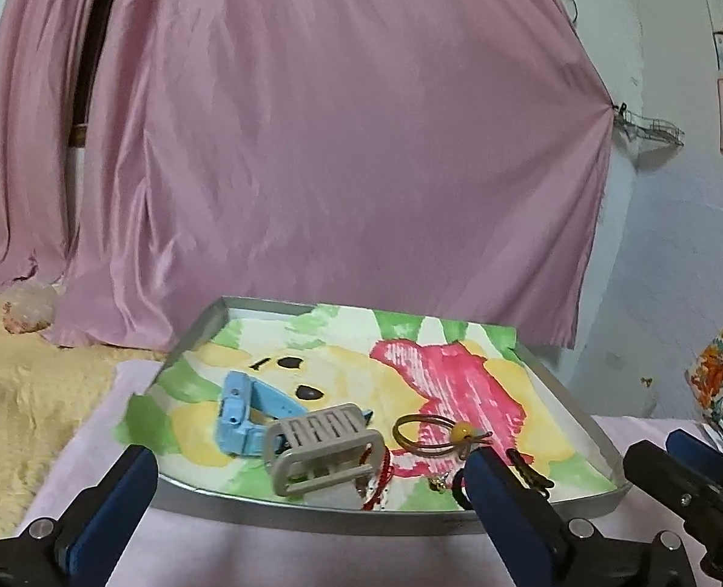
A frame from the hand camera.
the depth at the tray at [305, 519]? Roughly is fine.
around 160 millimeters
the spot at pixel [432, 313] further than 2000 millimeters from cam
nope
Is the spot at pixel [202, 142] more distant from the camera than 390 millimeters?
yep
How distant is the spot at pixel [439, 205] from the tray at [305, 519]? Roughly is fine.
around 952 millimeters
